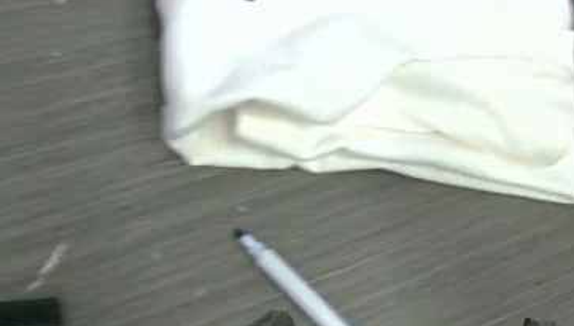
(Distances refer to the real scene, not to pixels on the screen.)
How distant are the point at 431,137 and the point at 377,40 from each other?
5.2 cm

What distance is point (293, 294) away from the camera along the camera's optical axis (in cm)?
30.8

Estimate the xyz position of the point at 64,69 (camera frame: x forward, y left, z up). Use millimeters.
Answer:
(329, 94, 39)

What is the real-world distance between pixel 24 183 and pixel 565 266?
25.9 cm

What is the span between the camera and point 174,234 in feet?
1.026

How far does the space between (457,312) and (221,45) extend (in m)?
0.163

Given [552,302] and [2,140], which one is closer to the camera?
[2,140]

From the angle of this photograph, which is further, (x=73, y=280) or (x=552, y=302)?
(x=552, y=302)

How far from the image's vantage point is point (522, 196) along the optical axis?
35.1cm

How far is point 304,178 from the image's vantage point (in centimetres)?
33.2

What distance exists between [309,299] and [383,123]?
0.297 feet

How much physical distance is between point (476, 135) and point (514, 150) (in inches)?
0.86

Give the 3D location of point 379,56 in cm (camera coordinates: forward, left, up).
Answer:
(32.6, -4.4, 4.9)

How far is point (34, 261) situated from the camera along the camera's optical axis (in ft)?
0.982

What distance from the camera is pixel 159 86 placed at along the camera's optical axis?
334 millimetres

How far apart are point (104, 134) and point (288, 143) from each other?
0.079 metres

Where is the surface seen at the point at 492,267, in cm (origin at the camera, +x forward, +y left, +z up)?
(33.5, -10.4, -5.3)

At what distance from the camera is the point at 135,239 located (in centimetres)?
30.9

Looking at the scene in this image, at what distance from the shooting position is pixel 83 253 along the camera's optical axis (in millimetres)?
304

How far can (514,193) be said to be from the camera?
13.63 inches
